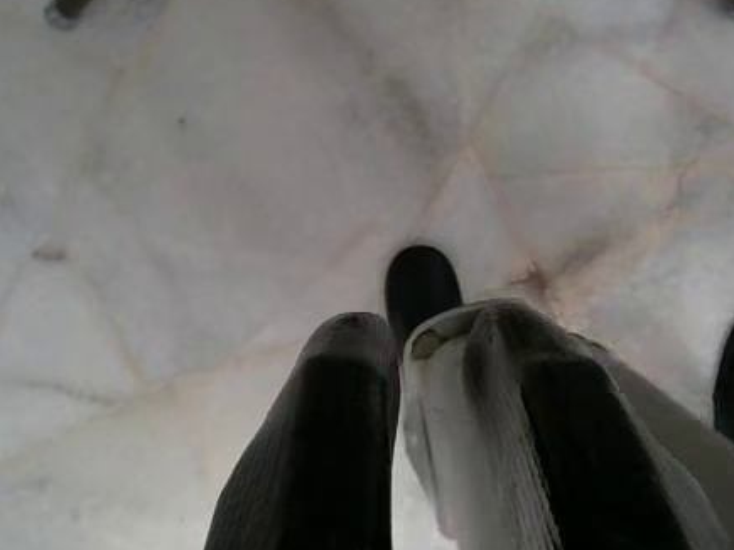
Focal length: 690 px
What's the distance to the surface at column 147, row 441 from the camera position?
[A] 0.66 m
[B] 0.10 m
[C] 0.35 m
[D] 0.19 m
[A]
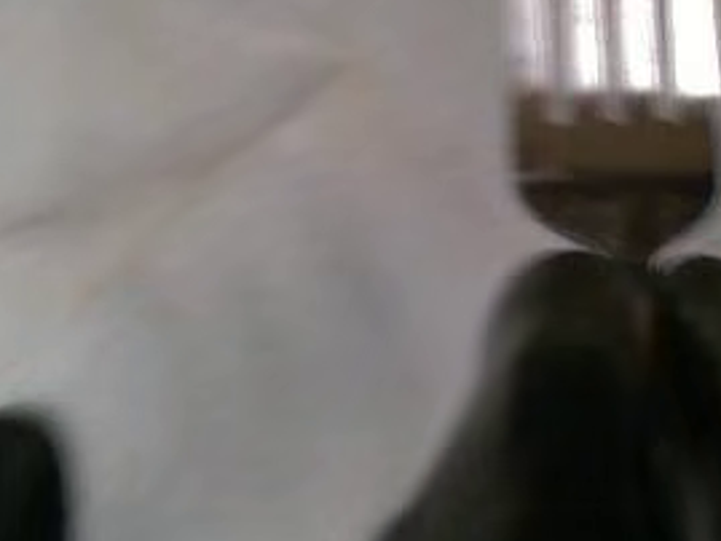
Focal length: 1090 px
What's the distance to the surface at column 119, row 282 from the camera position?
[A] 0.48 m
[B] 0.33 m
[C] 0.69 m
[C]
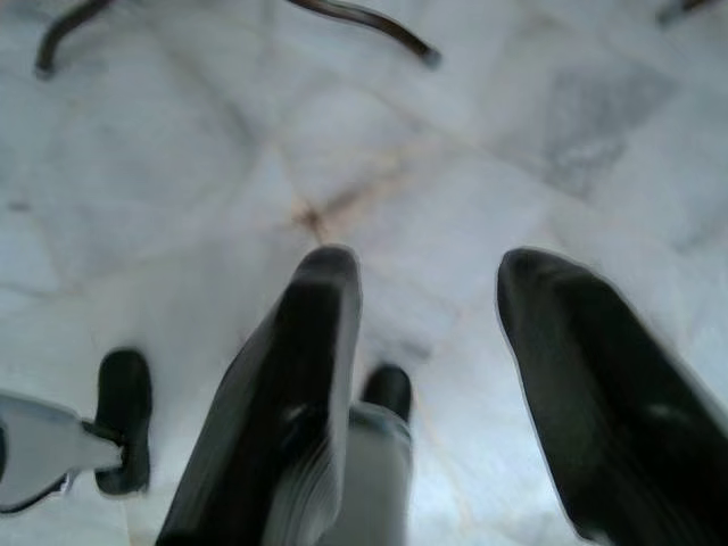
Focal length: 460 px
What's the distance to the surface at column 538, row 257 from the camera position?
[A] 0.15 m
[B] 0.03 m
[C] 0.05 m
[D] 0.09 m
[D]
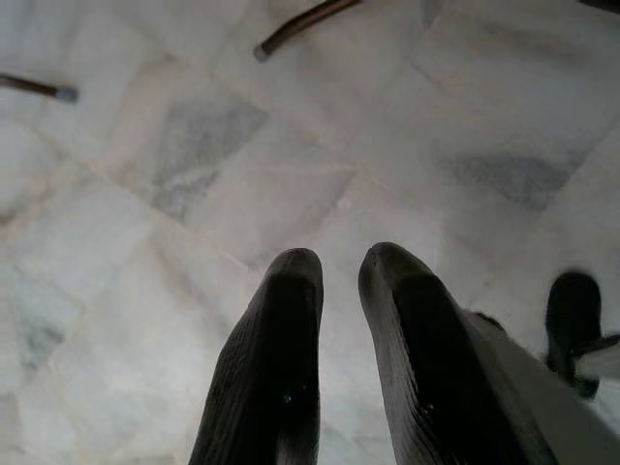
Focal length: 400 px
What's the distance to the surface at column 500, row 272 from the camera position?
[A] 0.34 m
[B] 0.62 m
[B]
